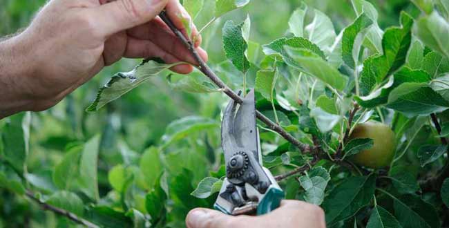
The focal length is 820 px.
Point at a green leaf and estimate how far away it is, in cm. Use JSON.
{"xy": [126, 82], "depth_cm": 82.3}
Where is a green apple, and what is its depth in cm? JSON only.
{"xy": [378, 146], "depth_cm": 86.0}
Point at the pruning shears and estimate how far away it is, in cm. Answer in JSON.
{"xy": [244, 164], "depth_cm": 79.8}
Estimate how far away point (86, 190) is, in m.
1.15
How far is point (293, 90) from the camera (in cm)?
94.4
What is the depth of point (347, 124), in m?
0.83
